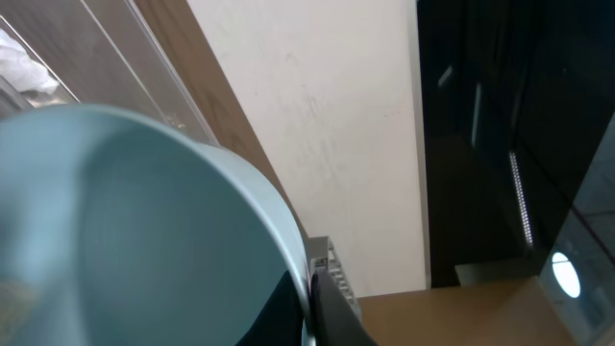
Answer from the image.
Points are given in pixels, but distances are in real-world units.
The Euclidean distance from the spot at pixel (257, 114) to the spot at pixel (430, 53) measures 37.3 centimeters.
Between the spot at pixel (372, 31) and the spot at pixel (167, 73), the object deeper in the scene is the spot at pixel (372, 31).
The spot at pixel (574, 243) sits 108.4 centimeters from the camera.
From where the picture was taken, the spot at pixel (72, 329) is about 11.0 centimeters away.
The z-distance from the camera to the spot at pixel (430, 53) is 62.0 centimeters.
Seen from the camera, the spot at pixel (257, 114) lies at a depth of 66.5 centimeters.
Going straight from the spot at pixel (574, 243) to the spot at pixel (167, 73) covers 137.1 centimeters.
Going straight from the spot at pixel (72, 329) to the spot at pixel (372, 31) covers 57.7 centimeters.
